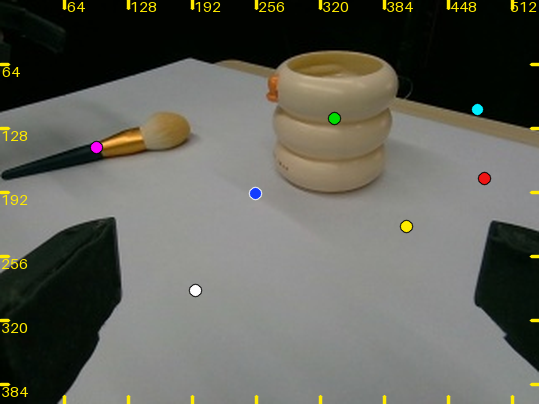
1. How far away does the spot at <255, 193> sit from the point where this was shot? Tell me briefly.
Approximately 0.325 metres.
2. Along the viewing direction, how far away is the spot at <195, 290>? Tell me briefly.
Roughly 0.239 metres.
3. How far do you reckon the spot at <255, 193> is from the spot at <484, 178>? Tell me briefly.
0.204 metres
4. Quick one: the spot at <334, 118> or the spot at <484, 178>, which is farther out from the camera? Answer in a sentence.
I think the spot at <484, 178>.
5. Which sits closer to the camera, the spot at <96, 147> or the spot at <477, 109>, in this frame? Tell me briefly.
The spot at <96, 147>, it seems.
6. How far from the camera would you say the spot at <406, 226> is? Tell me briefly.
0.280 metres or so.
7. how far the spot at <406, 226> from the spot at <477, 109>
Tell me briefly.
Roughly 1.432 metres in a straight line.
